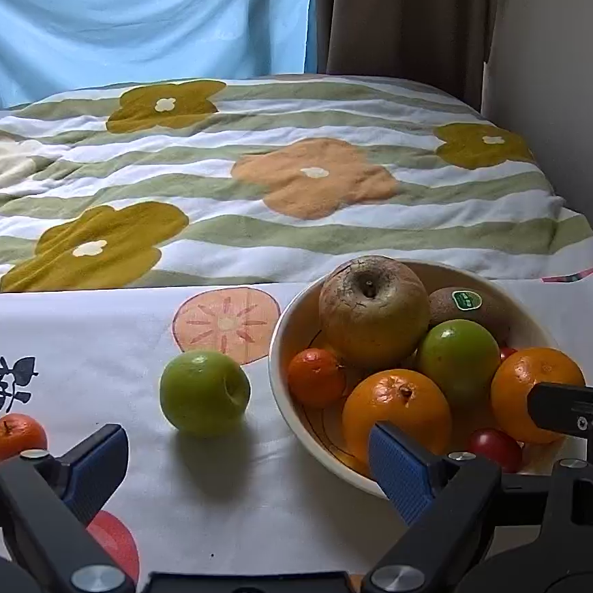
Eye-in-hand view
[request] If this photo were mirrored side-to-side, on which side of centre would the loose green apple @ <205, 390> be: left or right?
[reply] Right
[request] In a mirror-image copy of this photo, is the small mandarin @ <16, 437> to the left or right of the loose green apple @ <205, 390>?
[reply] Right
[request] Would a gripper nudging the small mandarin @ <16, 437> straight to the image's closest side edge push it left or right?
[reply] Left
